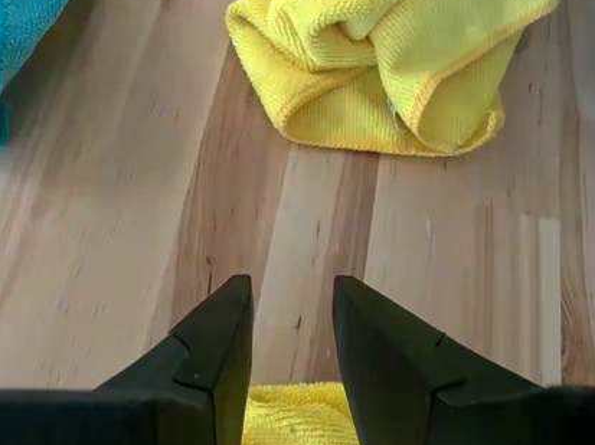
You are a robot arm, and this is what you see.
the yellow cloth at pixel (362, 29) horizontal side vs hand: right
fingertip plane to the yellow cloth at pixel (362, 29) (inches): 5
